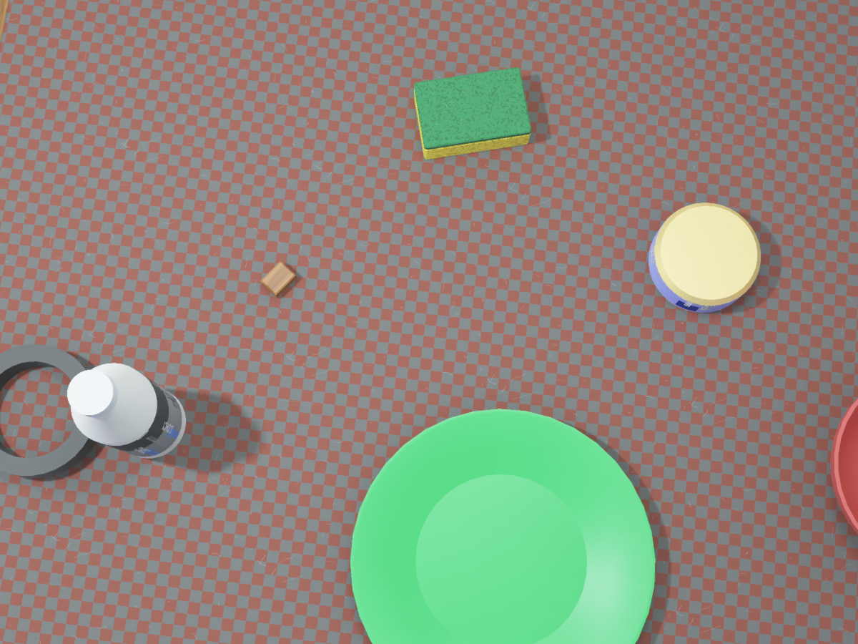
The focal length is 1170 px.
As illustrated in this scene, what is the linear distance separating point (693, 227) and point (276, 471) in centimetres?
38.5

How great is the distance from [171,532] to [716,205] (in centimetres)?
50.5

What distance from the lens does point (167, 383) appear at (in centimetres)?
94.3

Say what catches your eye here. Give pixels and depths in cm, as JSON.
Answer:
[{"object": "plate", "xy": [502, 539], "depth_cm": 91.5}]

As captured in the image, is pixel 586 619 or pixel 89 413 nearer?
pixel 89 413

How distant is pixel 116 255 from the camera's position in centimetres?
96.4

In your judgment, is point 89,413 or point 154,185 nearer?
point 89,413

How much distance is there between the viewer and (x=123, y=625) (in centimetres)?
90.5

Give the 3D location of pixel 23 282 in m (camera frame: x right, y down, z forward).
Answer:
(-0.332, -0.033, 0.960)

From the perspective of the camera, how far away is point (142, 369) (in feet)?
3.101

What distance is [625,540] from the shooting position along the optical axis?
0.904 m

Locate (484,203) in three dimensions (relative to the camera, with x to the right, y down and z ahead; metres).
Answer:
(0.046, -0.099, 0.974)

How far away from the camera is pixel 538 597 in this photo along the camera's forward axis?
0.906 m

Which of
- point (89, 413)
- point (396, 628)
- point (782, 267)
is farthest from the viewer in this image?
point (782, 267)

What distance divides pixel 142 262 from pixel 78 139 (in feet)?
0.403

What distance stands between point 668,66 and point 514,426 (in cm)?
34.1

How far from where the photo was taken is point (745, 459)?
3.058 ft

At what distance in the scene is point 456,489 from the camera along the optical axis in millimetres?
923
